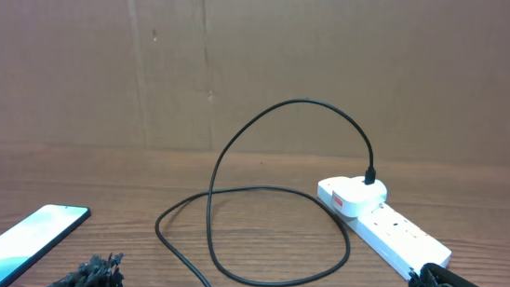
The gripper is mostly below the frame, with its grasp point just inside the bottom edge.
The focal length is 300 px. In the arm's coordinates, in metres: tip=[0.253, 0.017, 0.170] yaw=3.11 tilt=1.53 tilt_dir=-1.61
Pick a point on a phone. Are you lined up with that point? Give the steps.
Phone: pixel (6, 256)
Spot straight below the gripper: below the picture
Error right in the picture ≈ -0.304 m
Error up in the picture ≈ 0.190 m
Picture right, in the arm's axes = (cos(yaw), sin(yaw)) = (cos(3.11), sin(3.11)) = (-1.000, 0.032)
Picture up, in the arm's axes = (-sin(yaw), cos(yaw)) = (-0.032, -1.000)
Move = error right × picture right + error up × picture up = -0.304 × (-1.000, 0.032) + 0.190 × (-0.032, -1.000) = (0.298, -0.200) m
New position = tip + move = (0.253, 0.017) + (0.298, -0.200) = (0.551, -0.183) m
Distance to move = √(0.298² + (-0.200)²) = 0.359 m
Lined up (within 0.02 m)? 0.359 ≥ 0.02, so no
